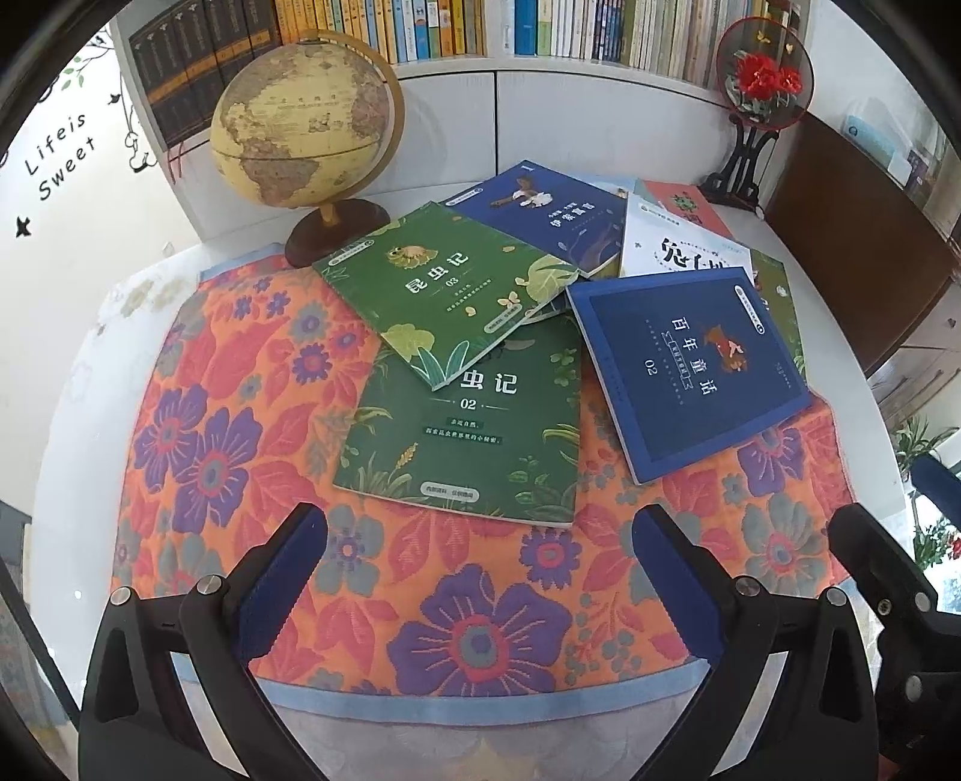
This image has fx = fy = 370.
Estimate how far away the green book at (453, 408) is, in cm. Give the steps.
Physical size ≈ 16.3 cm
Opposite edges: (361, 399), (578, 422)
Size in pixels = √((578 - 361)² + (422 - 399)²) = 218 px
Depth = focal length · physical size / size in pixels = 370 · 16.3 / 218 = 27.7 cm
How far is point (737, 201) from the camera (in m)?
0.430
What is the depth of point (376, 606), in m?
0.207
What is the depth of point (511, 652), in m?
0.189
